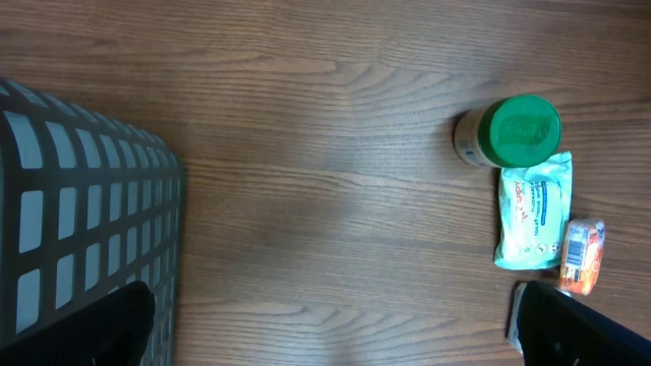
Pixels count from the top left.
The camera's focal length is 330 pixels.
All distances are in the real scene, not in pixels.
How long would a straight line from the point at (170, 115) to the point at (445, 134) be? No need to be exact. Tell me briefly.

Estimated: 31 cm.

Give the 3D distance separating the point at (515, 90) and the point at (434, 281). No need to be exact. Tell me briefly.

Estimated: 24 cm.

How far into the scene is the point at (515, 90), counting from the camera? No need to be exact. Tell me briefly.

Around 37 cm.

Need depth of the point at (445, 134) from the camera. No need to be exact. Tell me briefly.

Roughly 38 cm.

